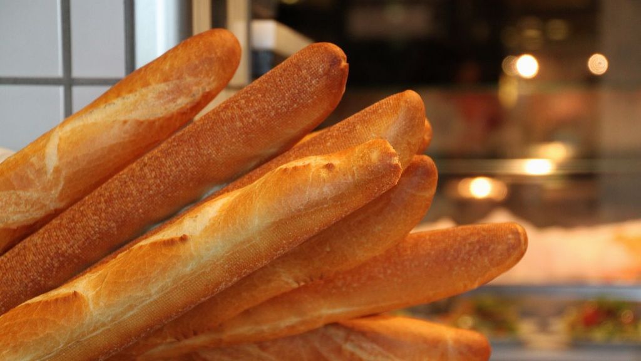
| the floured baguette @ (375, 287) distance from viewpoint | 39.4 in |
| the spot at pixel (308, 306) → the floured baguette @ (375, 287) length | 2.5 in |
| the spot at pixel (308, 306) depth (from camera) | 39.1 in |
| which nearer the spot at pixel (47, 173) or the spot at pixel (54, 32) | the spot at pixel (47, 173) |
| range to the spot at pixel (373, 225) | 37.9 in |
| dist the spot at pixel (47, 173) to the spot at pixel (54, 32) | 9.8 in |
